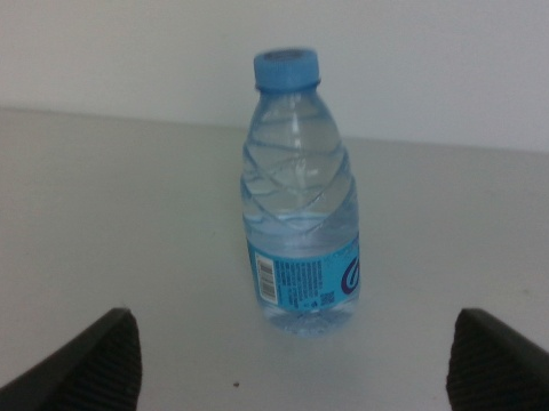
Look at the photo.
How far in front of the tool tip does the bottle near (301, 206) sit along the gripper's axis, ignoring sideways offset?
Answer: 14.8 centimeters
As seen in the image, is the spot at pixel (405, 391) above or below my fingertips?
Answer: Below
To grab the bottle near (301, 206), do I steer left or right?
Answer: Right
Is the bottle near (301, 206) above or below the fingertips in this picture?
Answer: Above
